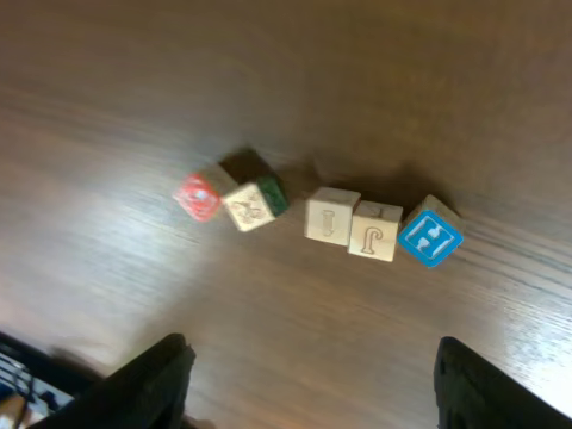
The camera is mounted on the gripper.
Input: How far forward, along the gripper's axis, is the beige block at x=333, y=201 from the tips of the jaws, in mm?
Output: 162 millimetres forward.
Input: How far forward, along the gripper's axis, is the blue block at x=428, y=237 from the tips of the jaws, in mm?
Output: 137 millimetres forward.
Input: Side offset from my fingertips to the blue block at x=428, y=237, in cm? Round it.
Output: 7 centimetres right, roughly.
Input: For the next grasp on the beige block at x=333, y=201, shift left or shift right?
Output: Confirmed: right.
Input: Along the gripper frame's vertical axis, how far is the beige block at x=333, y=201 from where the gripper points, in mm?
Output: Shift 28 millimetres down.
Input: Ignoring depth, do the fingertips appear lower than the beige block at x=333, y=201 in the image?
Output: Yes.
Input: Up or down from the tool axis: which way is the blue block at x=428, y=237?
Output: It's down in the gripper's frame.
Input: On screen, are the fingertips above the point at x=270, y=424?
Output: Yes.
